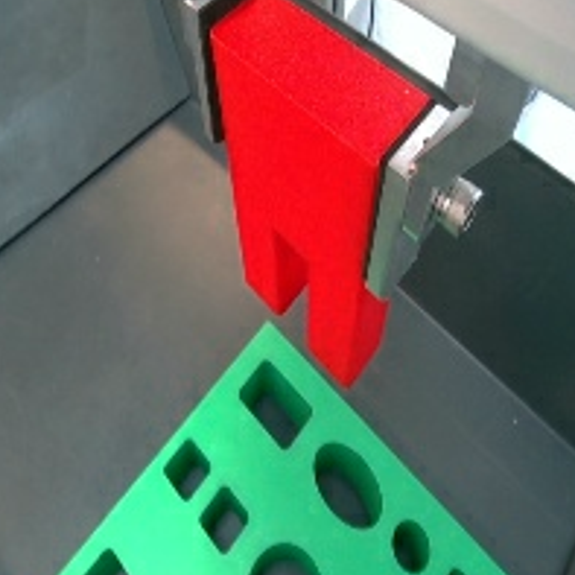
Question: Find out if point x=375, y=234 is farther than 10 inches from the camera
True or false?
Answer: false

Question: Point x=129, y=261: how much farther than point x=42, y=427? Spell it out.
Answer: three inches

Question: Please report the distance between the lens and point x=112, y=518. Spell it out.
Answer: thirteen inches

Question: What depth does the camera see point x=27, y=36 at? Spell it out.
Answer: eighteen inches

Question: Could you estimate how far point x=138, y=465 is from the camera? Spell it out.
Answer: fifteen inches

Question: Depth estimate for point x=319, y=240, please. Spell it out.
Answer: six inches

